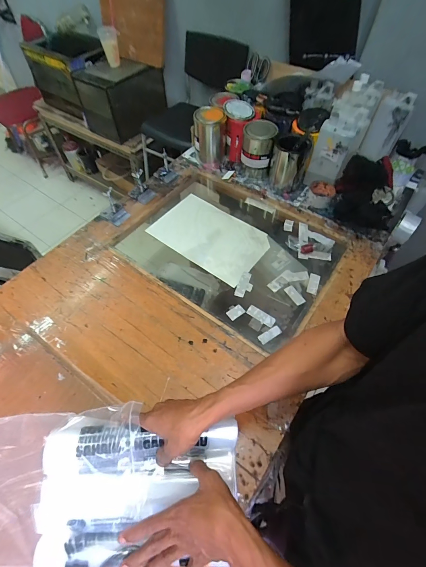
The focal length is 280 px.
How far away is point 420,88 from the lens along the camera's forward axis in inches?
32.43

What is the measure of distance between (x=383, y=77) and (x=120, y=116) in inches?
43.05

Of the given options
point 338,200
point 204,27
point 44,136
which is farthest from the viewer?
point 44,136

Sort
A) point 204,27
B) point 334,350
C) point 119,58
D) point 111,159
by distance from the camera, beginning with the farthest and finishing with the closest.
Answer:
point 111,159 → point 119,58 → point 204,27 → point 334,350

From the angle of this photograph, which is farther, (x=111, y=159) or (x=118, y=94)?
(x=111, y=159)

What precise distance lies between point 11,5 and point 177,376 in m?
2.36

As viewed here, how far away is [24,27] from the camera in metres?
1.73

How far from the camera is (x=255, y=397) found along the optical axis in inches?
16.16

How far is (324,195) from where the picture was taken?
0.88m

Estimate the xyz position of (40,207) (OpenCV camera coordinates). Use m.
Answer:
(-1.162, -0.513, 1.913)

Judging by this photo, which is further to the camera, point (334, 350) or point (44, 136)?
point (44, 136)

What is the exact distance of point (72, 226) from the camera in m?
1.88

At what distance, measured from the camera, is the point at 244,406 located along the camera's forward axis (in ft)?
1.33

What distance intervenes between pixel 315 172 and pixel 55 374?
89.8 cm

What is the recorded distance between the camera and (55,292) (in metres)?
0.71

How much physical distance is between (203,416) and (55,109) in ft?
6.14

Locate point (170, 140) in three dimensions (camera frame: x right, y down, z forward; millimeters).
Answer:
(-182, -607, 1207)

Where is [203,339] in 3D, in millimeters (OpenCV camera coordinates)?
(-21, 127, 647)

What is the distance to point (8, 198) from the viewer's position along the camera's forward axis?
194.0 cm

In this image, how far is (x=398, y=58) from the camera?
0.84 meters

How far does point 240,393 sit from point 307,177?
748 mm

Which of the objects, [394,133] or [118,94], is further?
[118,94]

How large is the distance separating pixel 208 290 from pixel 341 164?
803 mm
